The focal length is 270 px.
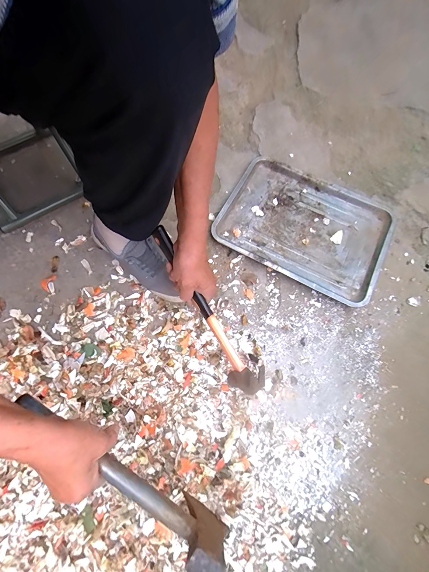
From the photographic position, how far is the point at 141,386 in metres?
0.512

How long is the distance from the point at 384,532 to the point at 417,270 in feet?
1.872

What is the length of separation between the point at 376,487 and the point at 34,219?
3.013 feet

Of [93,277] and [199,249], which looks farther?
[93,277]

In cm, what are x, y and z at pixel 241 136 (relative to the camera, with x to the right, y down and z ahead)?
(8.0, -44.0, 78.0)

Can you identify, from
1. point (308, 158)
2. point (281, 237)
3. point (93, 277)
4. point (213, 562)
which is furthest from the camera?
point (308, 158)

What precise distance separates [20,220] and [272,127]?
71.9 cm

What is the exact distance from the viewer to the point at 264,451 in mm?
492

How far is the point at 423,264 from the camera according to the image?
69.6 centimetres

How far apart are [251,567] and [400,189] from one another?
0.978m

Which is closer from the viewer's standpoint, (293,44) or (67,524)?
(67,524)

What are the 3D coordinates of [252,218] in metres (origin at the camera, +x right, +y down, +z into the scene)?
(0.096, -0.171, 0.673)

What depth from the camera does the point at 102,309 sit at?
0.562 meters

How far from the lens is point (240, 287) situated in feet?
2.000

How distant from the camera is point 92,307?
1.842 feet

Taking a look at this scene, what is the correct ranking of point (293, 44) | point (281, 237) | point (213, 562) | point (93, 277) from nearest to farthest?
point (213, 562) → point (93, 277) → point (281, 237) → point (293, 44)

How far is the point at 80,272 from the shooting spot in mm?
591

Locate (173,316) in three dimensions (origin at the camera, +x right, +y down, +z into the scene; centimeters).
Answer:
(-8.8, 6.5, 56.5)

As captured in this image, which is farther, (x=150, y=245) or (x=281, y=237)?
(x=281, y=237)

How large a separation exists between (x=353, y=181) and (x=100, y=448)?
904 mm

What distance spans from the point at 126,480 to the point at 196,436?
0.157 m

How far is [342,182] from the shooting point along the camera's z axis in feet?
2.478

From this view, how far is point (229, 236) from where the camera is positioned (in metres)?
0.642
